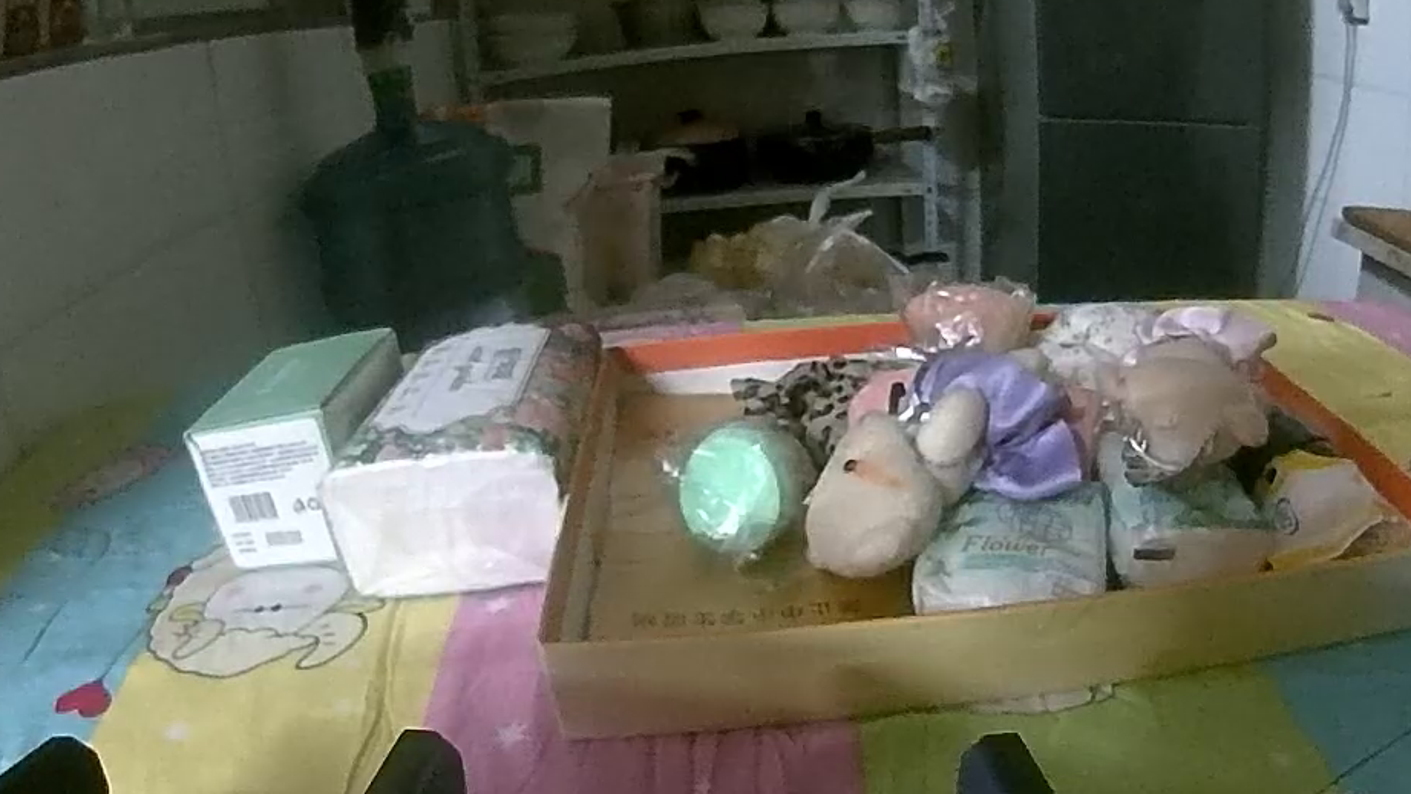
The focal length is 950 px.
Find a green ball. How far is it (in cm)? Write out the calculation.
Location: (743, 491)
Endpoints: (700, 542), (780, 435)
Apparent size = √((780 − 700)² + (542 − 435)²) = 134 px
Real size ≈ 4.4 cm
Depth = focal length × real size / apparent size = 950 × 4.4 / 134 = 31.2 cm
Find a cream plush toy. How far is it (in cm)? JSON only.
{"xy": [881, 491], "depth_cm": 27.1}
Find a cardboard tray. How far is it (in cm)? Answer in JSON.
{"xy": [985, 649], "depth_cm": 24.0}
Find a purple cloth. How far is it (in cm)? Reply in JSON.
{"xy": [1008, 411], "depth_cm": 28.0}
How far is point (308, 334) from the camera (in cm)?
104.5
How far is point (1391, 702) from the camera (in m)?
0.220
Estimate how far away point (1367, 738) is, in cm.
21.2
